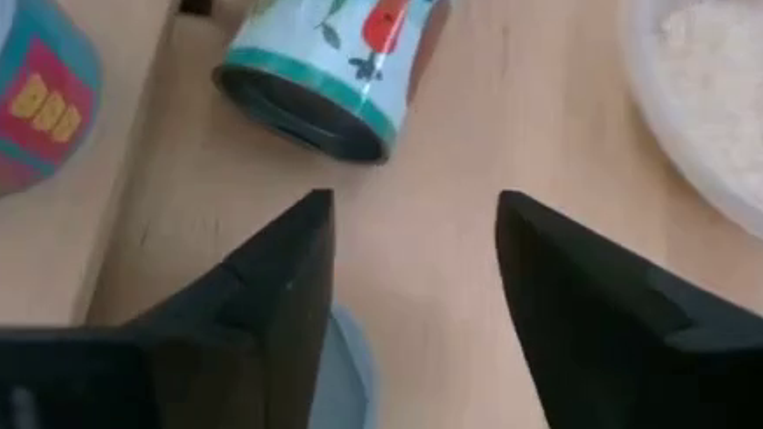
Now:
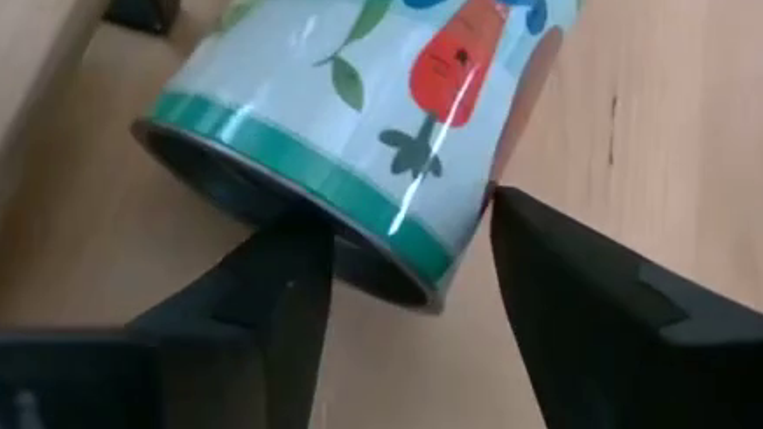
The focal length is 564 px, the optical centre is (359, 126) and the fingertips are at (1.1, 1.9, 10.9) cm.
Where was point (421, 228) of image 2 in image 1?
[374, 107]
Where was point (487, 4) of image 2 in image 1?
out of view
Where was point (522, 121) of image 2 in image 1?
[430, 49]
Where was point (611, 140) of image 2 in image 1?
[505, 56]
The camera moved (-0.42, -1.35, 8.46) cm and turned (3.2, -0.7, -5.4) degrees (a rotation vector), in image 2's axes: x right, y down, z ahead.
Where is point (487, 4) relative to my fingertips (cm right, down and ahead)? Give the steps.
In image 1: out of view, so can't triangulate
Depth by eye ~ 9.2 cm
Right of the camera = (x - centre x) * depth / focal length = (487 - 359) * 9.2 / 564 = 2.1 cm
Down from the camera = (y - centre y) * depth / focal length = (4 - 126) * 9.2 / 564 = -2.0 cm
From the fingertips = (right, down, depth) - fingertips = (2.1, -2.0, 9.2) - (1.1, 1.9, 10.9) = (1.0, -3.9, -1.7) cm
If I closed now, would that point be between the fingertips? no
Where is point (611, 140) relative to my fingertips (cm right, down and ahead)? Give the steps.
In image 1: (505, 56)
Lens distortion: small
Without the rotation = (505, 56) rotated by (-3.2, 0.7, 5.4) degrees = (516, 102)
Parallax in x = 516 - 611 = -95 px
Pixels from centre = 516 - 359 = 157 px
Depth = (focal length * move right - pixels from centre * move ahead) / parallax = (564 * (-0.42) - 157 * 8.46) / (-95) = (-236.88 - 1328.22) / (-95) = -1565.1 / (-95) = 16.5 cm
Right of the camera = (x - centre x) * depth / focal length = (611 - 359) * 16.5 / 564 = 7.4 cm
Down from the camera = (y - centre y) * depth / focal length = (140 - 126) * 16.5 / 564 = 0.4 cm
From the fingertips = (right, down, depth) - fingertips = (7.4, 0.4, 16.5) - (1.1, 1.9, 10.9) = (6.3, -1.5, 5.6) cm
If I closed now, would that point be between the fingertips? no
